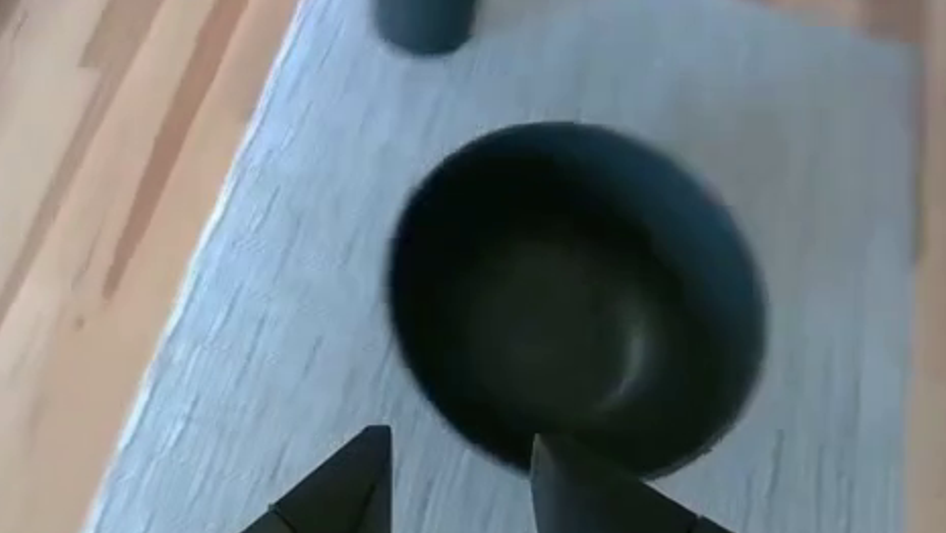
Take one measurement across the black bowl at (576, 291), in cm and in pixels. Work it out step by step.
Actual span ≈ 15.0 cm
Edges: (389, 288), (763, 307)
Apparent span = sqrt((763 - 389)^2 + (307 - 288)^2) = 374 px
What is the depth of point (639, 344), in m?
0.312
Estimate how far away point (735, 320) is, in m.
0.272
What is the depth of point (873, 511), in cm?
32.1
